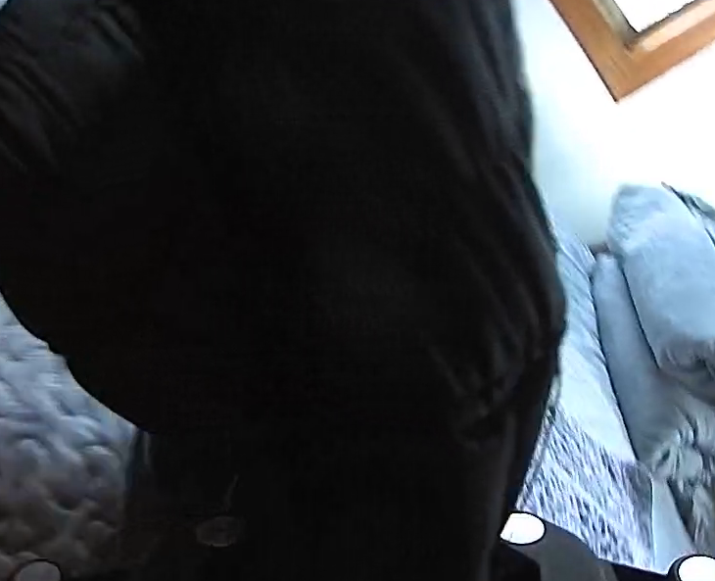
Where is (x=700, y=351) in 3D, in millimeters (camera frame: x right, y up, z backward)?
(685, -129, -1063)

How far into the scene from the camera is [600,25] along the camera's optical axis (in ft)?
5.872

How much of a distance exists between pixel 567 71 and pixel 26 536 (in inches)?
82.26

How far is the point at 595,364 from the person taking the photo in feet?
3.981

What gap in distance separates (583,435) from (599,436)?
0.103 m

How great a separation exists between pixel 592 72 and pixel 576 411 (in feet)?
4.603

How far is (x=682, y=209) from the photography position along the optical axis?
1.437 meters

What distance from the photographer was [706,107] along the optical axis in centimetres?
187.9

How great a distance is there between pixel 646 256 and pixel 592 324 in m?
0.217

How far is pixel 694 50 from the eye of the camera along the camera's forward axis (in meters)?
1.768

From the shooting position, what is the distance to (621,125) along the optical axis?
1.972 m

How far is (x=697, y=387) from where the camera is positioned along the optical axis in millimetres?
1126

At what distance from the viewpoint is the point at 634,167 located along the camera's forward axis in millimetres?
2046

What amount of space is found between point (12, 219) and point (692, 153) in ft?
7.757

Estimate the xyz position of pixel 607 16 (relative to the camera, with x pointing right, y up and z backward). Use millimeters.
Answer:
(862, 936, -1790)

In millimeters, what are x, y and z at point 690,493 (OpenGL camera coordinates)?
(756, -474, -1174)

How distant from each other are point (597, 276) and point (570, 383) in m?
0.536

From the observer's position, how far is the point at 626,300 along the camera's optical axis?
4.358 ft
